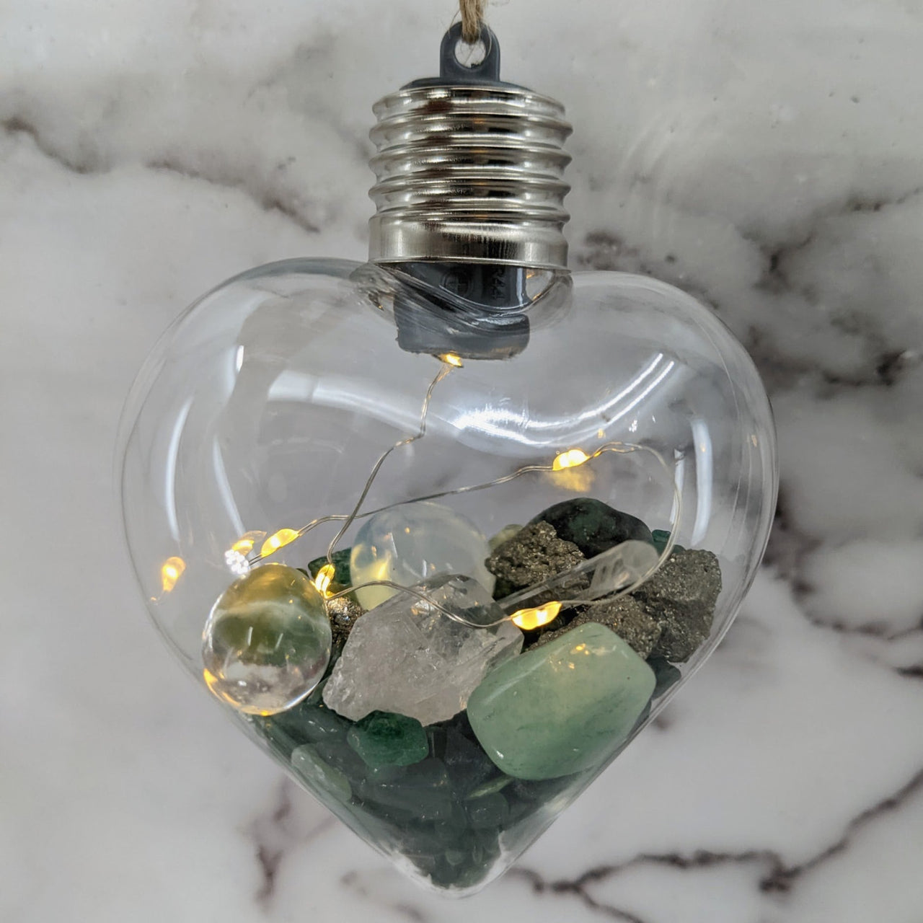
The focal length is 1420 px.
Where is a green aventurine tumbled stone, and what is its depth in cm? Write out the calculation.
Position in the image: (560, 704)
Edges: (481, 744), (643, 663)
Span in the image = sqrt((643 - 481)^2 + (744 - 663)^2) = 181 px
True span ≈ 2.4 cm
Distance = focal length * true span / span in the image = 1420 * 2.4 / 181 = 18.8 cm
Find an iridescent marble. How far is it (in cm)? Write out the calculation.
Position in the image: (267, 642)
Edges: (243, 709), (290, 567)
Span in the image = sqrt((290 - 243)^2 + (709 - 567)^2) = 150 px
True span ≈ 1.9 cm
Distance = focal length * true span / span in the image = 1420 * 1.9 / 150 = 18.0 cm
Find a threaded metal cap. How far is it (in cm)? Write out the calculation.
Position in the image: (469, 170)
Edges: (447, 33), (489, 262)
Span in the image = sqrt((489 - 447)^2 + (262 - 33)^2) = 233 px
True span ≈ 3.1 cm
Distance = focal length * true span / span in the image = 1420 * 3.1 / 233 = 18.9 cm
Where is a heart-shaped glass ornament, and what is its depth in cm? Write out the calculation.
Position in the image: (451, 494)
Edges: (412, 875), (489, 35)
Span in the image = sqrt((489 - 412)^2 + (875 - 35)^2) = 844 px
True span ≈ 11.3 cm
Distance = focal length * true span / span in the image = 1420 * 11.3 / 844 = 19.0 cm
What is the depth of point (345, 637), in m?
0.192
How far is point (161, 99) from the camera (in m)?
0.237
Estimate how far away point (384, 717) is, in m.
0.186
